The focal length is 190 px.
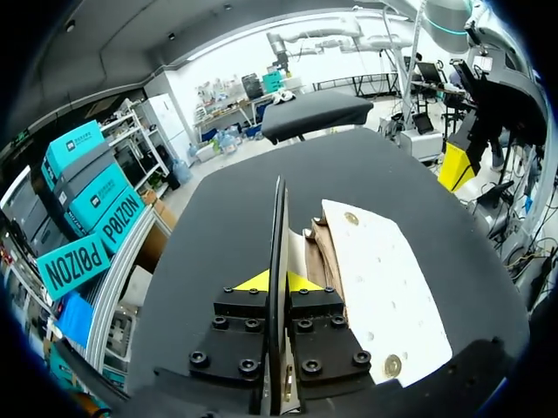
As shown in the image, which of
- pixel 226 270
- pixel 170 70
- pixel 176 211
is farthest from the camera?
pixel 170 70

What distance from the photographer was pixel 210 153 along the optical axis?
382.9 centimetres

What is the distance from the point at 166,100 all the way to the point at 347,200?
4.84 metres

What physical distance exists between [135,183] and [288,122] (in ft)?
9.39

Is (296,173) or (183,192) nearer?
(296,173)

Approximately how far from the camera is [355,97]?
1.07 m

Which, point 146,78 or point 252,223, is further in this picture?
point 146,78

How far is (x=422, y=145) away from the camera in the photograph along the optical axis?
49.68 inches

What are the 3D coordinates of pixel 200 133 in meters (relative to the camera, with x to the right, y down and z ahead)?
(-2.022, -1.924, 4.235)

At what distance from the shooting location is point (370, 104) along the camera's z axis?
0.90 meters

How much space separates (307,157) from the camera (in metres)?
0.55

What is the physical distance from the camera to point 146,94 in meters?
3.35

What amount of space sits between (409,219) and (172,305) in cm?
46.3

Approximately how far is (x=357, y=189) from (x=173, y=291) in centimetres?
43.8

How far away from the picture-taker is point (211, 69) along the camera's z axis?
12.065 ft

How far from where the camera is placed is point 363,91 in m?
3.83

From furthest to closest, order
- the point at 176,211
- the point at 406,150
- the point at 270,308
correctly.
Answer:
1. the point at 176,211
2. the point at 406,150
3. the point at 270,308

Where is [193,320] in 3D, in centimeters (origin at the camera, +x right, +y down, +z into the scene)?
(-14.2, 19.0, 24.5)

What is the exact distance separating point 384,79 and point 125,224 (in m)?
5.81

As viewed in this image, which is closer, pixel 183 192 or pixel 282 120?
pixel 282 120

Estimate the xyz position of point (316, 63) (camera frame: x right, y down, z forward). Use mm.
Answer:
(949, -3588, 3478)

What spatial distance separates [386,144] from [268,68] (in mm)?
4765

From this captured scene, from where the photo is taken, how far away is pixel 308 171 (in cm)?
47.8
